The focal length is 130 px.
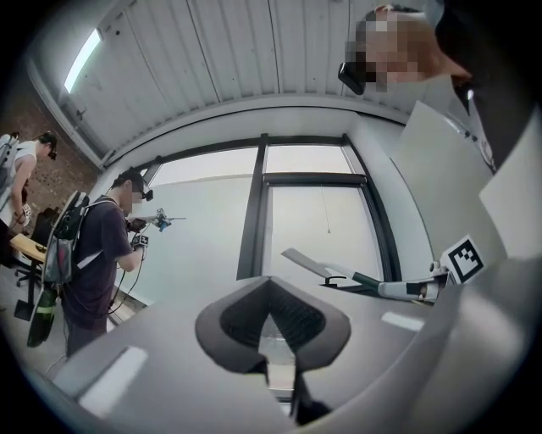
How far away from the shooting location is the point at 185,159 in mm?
1459

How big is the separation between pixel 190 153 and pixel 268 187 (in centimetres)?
130.0

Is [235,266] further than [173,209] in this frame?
No

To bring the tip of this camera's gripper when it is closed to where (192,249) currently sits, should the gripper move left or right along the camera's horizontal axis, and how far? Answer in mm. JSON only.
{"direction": "left", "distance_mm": 574}

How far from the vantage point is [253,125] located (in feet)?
4.02

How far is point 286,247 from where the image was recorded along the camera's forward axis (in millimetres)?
793

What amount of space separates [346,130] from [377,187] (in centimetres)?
81.3

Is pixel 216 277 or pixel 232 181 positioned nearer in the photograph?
pixel 216 277

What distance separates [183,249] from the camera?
824mm

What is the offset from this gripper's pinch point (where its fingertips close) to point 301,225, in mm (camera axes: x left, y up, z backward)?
(-198, -5, -741)

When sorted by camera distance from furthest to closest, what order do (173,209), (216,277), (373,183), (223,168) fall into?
(223,168)
(173,209)
(373,183)
(216,277)

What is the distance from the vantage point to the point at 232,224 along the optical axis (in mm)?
892

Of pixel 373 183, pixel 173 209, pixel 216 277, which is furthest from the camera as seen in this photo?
pixel 173 209

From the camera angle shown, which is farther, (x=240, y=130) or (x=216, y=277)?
(x=240, y=130)

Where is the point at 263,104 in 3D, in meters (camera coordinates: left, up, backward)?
(0.079, 1.157, -1.061)

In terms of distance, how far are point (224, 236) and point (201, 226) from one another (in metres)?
0.23

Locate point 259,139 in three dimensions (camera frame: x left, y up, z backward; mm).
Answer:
(138, 897, -1336)

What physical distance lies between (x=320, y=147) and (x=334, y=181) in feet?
2.14

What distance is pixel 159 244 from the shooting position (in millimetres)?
858

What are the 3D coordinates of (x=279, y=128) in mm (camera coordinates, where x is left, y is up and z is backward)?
(-92, 980, -1241)

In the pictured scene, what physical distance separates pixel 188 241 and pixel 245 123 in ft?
4.27

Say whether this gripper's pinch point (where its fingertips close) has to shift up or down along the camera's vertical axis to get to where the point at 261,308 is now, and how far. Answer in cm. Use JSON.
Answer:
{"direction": "down", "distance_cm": 1.9}

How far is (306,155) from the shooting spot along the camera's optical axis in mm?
1213

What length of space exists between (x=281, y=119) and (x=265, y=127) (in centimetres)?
19.5

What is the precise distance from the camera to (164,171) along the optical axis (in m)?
1.41

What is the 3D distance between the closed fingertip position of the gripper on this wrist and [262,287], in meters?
0.02

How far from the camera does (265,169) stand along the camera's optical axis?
106.9 centimetres
